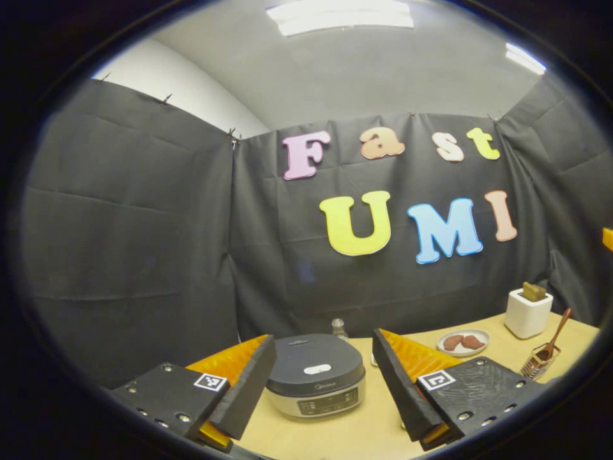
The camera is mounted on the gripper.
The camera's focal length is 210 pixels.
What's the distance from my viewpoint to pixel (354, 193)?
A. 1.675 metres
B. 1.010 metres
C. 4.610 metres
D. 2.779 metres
B. 1.010 metres

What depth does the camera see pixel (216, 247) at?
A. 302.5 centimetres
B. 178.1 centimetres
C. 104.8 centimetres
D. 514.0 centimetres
C. 104.8 centimetres

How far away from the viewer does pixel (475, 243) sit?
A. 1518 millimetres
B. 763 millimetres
B. 763 millimetres

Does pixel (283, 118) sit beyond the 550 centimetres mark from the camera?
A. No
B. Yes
A. No

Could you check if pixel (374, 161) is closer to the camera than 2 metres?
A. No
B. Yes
B. Yes

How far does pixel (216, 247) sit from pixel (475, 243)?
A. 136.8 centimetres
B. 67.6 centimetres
A. 136.8 centimetres

